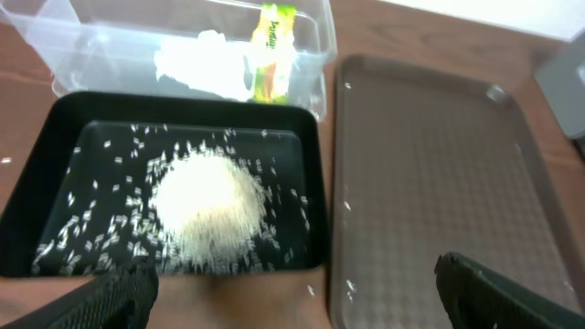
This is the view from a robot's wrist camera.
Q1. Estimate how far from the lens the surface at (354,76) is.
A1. 0.453 m

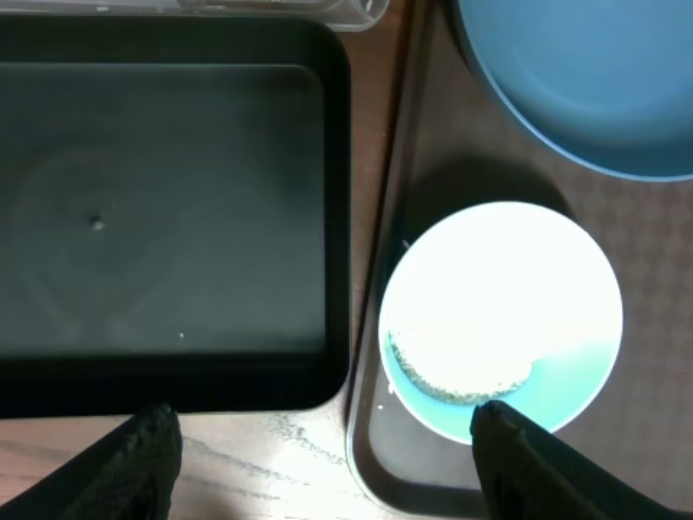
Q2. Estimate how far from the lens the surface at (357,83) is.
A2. 0.256 m

